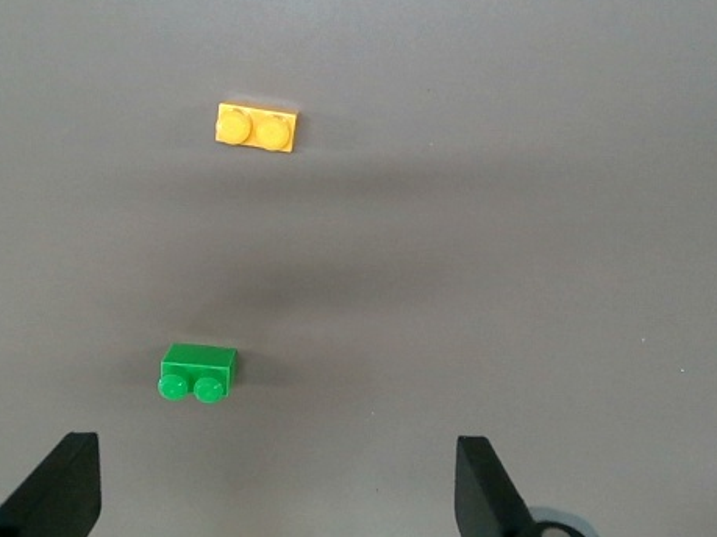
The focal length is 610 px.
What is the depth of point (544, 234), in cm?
54.4
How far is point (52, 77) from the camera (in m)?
0.514
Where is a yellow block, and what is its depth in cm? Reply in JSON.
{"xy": [267, 128], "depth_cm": 48.1}
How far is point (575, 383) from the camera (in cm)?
58.3
